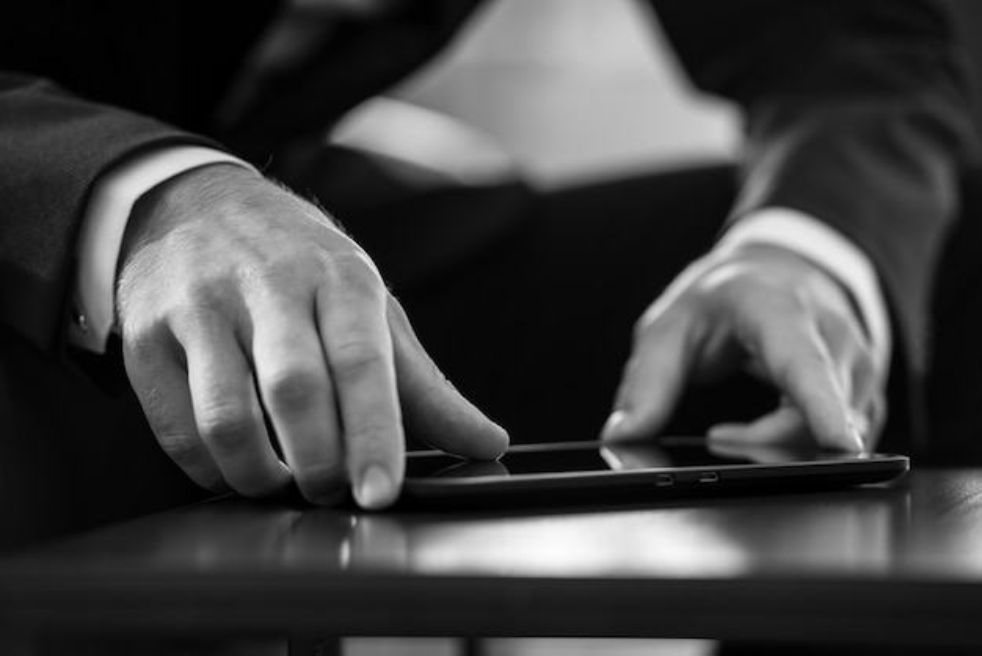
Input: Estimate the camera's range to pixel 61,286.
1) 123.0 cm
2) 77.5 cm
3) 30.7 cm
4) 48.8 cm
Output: 2) 77.5 cm
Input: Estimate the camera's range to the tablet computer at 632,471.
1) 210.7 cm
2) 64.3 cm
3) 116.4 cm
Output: 2) 64.3 cm
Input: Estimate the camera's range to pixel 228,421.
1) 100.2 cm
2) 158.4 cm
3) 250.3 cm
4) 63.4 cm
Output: 4) 63.4 cm
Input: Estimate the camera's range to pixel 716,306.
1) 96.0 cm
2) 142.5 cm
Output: 1) 96.0 cm
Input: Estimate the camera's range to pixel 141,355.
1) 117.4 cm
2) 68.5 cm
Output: 2) 68.5 cm
